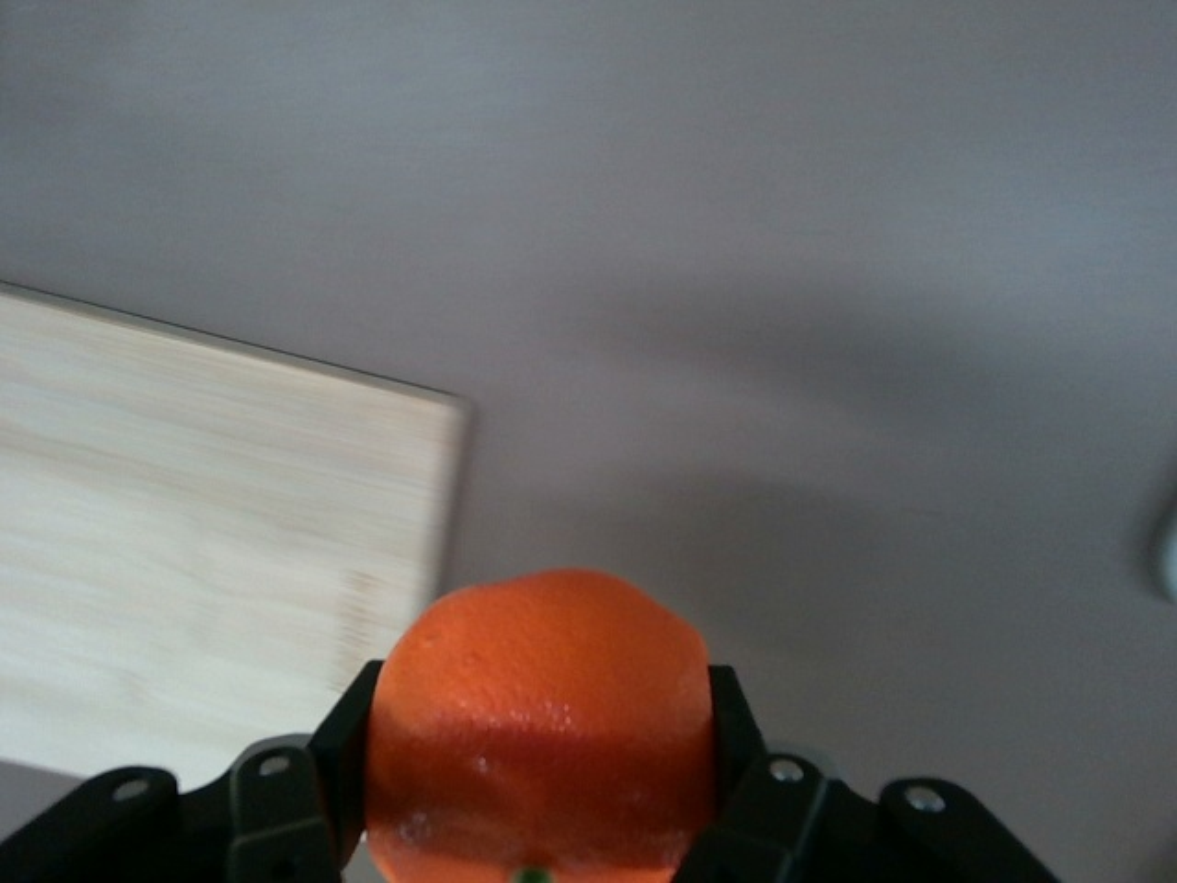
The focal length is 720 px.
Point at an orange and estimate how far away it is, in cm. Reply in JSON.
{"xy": [541, 736], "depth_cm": 11.6}
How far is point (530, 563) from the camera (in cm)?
32.1
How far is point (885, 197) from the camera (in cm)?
26.7
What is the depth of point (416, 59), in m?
0.257
